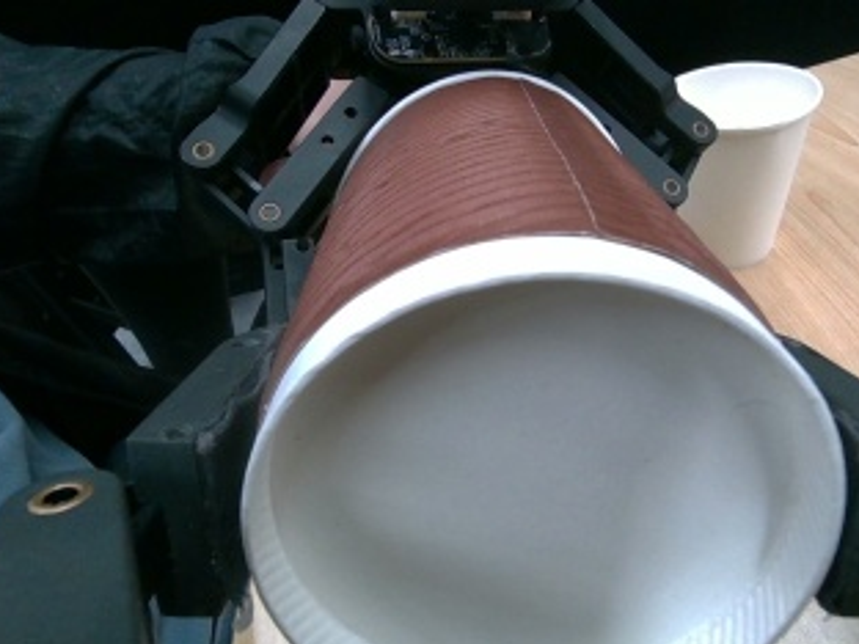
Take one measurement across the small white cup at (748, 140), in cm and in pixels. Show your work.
True size ≈ 10.7 cm
Opposite edges: (748, 64), (748, 265)
Apparent size = 265 − 64 = 201 px
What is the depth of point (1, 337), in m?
0.27
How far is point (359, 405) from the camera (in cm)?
6.4
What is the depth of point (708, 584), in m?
0.07
